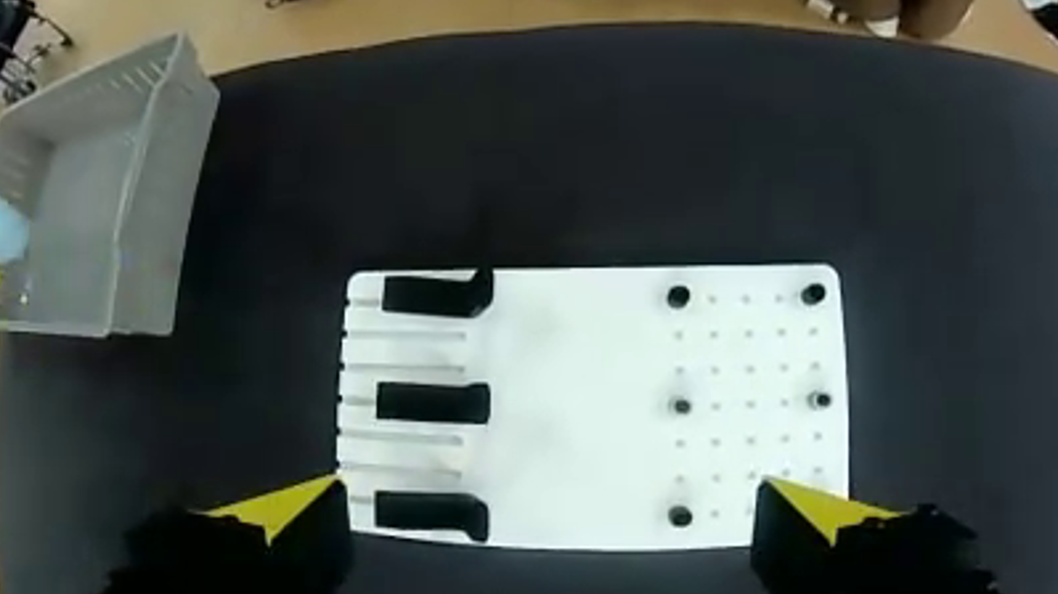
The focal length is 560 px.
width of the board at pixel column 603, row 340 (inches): 6.2
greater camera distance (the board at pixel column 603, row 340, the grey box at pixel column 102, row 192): grey box
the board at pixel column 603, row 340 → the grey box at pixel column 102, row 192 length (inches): 19.1
